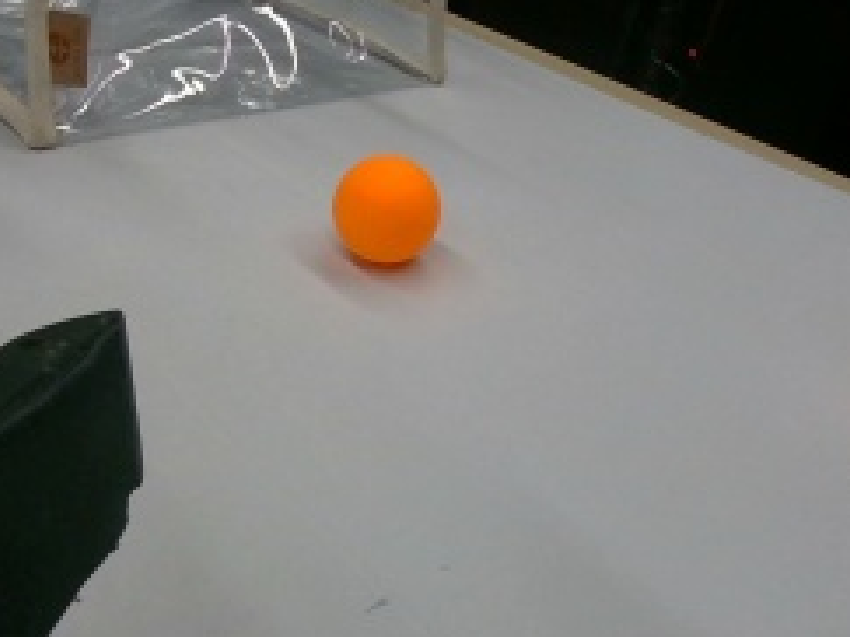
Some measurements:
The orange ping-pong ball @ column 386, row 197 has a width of 0.04 m.
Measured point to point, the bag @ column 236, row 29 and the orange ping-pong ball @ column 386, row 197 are 0.30 m apart.
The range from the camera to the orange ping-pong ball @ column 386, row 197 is 0.27 m.
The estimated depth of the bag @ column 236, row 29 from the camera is 0.51 m.
